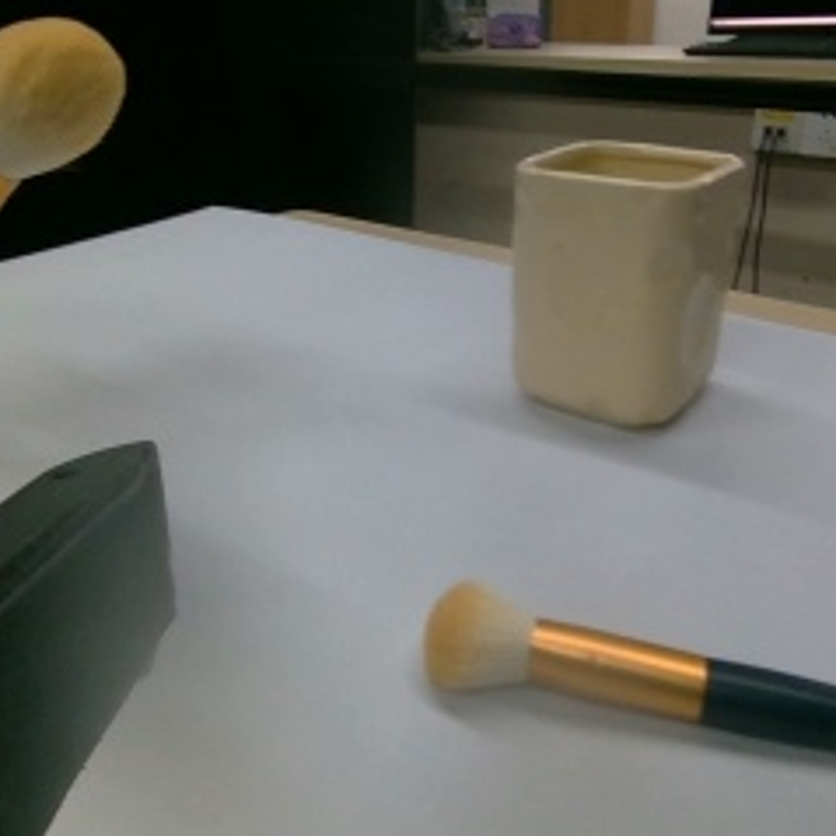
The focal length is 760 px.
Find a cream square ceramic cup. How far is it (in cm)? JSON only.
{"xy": [624, 204], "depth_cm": 29.0}
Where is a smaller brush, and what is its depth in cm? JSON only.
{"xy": [494, 648], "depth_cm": 20.2}
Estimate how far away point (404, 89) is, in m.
1.405
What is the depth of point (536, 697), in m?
0.210
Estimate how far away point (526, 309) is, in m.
0.338
